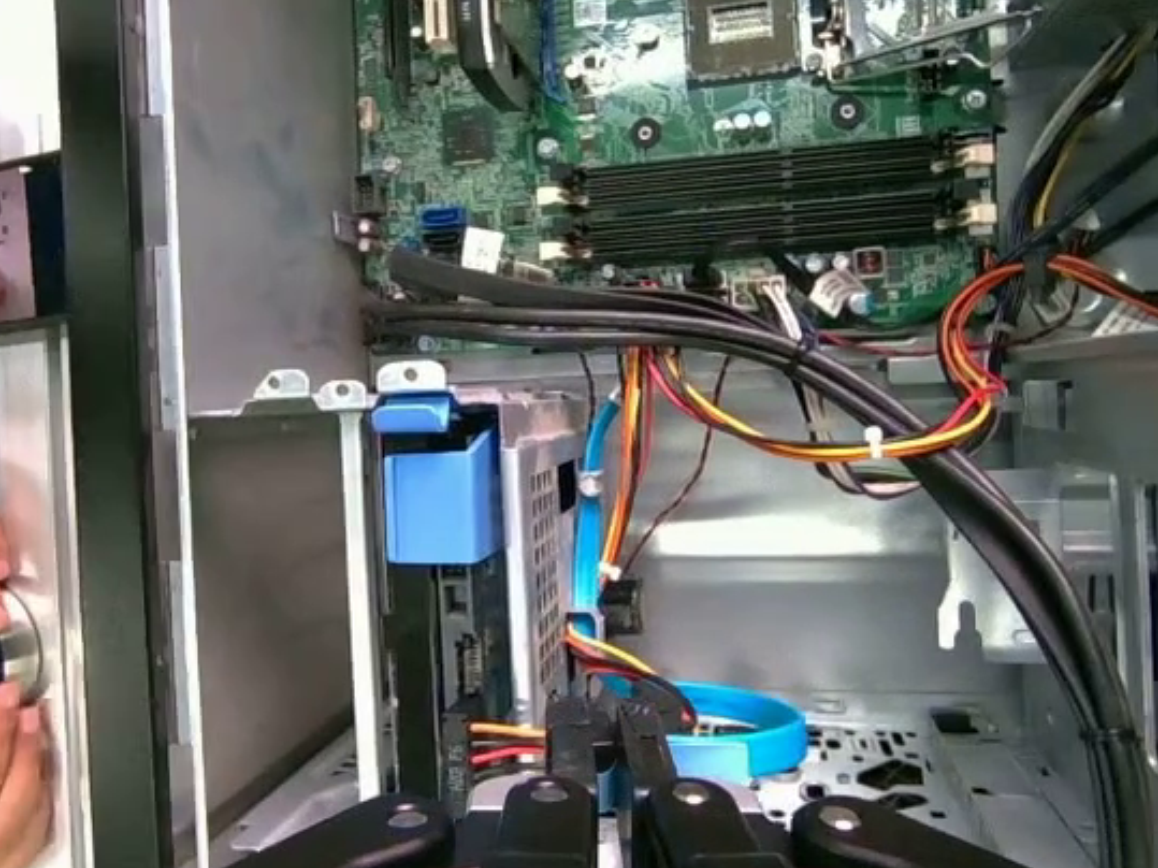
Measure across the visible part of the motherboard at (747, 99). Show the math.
Actual size ≈ 24.3 cm
Edge pixels: (359, 99), (995, 99)
Size in pixels = 995 − 359 = 636 px
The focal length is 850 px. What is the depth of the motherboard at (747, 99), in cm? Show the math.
Distance = focal length × actual size ÷ size in pixels = 850 × 24.3 ÷ 636 = 32.5 cm
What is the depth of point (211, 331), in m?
0.259
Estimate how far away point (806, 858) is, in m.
0.106
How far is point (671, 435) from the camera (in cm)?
34.7
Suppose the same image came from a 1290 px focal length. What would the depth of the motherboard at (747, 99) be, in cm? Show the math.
Distance = focal length × actual size ÷ size in pixels = 1290 × 24.3 ÷ 636 = 49.3 cm
